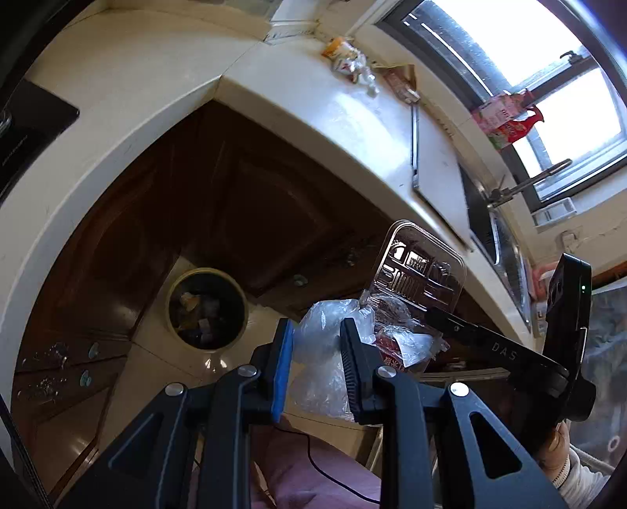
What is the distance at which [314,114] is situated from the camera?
27.4 centimetres

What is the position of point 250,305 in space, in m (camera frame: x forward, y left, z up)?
(0.911, 0.236, -0.158)

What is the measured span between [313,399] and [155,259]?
57.2 centimetres

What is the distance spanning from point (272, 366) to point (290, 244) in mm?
419

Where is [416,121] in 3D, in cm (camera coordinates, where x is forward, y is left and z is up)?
(47.4, -25.6, 35.1)

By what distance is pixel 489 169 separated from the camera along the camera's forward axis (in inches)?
26.11

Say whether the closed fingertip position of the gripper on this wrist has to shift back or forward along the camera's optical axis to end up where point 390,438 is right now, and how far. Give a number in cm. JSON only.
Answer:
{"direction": "back", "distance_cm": 8.1}

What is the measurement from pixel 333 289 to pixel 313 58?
1.755 ft

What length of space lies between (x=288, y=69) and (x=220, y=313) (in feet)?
2.474

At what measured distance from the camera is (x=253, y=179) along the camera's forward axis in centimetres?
36.8

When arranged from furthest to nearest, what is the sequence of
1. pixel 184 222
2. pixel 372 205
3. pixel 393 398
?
pixel 184 222 → pixel 372 205 → pixel 393 398

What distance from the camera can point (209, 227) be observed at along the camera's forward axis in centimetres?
56.1

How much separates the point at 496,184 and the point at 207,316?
118.1 centimetres

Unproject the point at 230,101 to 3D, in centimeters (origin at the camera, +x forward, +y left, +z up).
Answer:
(24.2, 10.2, 20.6)

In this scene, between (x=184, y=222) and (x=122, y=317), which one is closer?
(x=122, y=317)

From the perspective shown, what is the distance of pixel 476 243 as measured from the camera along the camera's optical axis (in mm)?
424

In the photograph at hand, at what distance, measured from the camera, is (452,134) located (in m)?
0.625

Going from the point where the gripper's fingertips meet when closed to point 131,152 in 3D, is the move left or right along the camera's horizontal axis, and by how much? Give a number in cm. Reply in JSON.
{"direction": "left", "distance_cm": 16.6}

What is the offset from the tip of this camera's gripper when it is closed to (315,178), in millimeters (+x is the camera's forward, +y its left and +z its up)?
(191, -5, 155)

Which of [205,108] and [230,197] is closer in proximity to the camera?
[205,108]

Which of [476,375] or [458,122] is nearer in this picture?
[458,122]

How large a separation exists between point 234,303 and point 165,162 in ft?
1.731

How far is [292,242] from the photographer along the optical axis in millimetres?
481

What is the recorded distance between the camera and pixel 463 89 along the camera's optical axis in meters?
0.567

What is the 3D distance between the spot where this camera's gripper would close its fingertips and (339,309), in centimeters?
1.9

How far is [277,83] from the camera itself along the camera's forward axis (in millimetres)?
263

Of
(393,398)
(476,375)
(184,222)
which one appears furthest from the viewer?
(476,375)
